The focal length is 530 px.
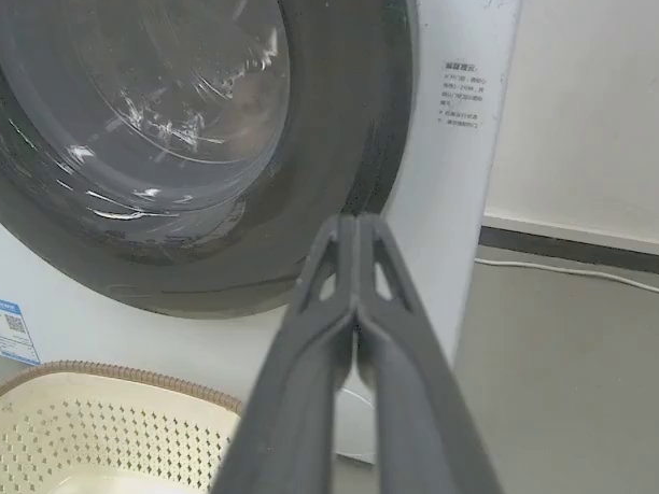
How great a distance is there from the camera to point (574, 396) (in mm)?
749

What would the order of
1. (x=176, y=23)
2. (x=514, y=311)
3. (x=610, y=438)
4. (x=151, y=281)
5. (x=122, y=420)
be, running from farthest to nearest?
(x=514, y=311), (x=610, y=438), (x=122, y=420), (x=151, y=281), (x=176, y=23)

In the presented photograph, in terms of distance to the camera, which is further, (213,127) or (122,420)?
(122,420)

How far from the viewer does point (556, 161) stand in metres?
0.91

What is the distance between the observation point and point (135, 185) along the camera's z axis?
0.54 meters

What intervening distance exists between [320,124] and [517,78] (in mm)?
614

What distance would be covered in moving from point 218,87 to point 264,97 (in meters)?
0.05

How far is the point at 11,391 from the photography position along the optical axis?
0.56 metres

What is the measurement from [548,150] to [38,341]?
2.761 feet

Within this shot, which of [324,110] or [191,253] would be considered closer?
[324,110]

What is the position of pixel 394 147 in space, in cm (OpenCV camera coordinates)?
(4.4, -6.7, 35.0)

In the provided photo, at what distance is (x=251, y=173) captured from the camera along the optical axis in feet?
1.57

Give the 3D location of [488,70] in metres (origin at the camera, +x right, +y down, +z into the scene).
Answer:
(0.109, -0.122, 0.351)

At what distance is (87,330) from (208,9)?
1.387 ft

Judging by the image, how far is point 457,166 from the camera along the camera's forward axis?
1.300ft

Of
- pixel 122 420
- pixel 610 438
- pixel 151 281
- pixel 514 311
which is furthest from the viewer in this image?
pixel 514 311

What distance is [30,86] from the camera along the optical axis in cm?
51.0

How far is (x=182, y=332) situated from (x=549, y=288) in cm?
65.6

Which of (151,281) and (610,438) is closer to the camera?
(151,281)

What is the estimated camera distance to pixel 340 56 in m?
0.34

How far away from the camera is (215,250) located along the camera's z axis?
1.498ft

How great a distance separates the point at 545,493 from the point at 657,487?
0.14m

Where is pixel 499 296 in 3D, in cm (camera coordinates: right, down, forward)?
(29.8, 8.6, 93.0)
